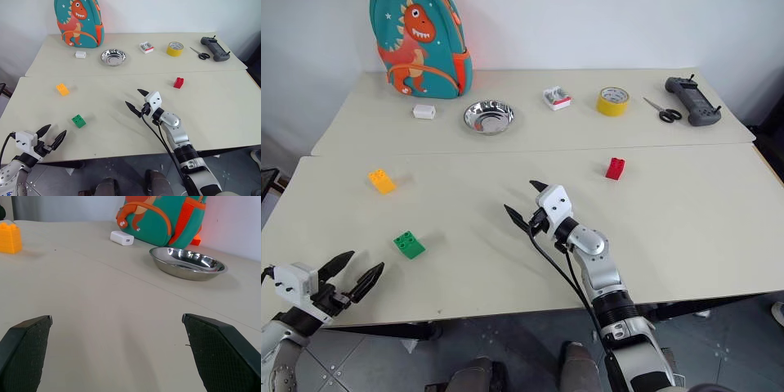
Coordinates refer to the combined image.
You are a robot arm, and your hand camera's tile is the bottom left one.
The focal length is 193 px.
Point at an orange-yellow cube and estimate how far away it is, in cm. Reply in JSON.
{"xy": [7, 238], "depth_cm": 31.5}
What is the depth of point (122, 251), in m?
0.439
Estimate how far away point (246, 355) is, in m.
0.062
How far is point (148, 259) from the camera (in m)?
0.408
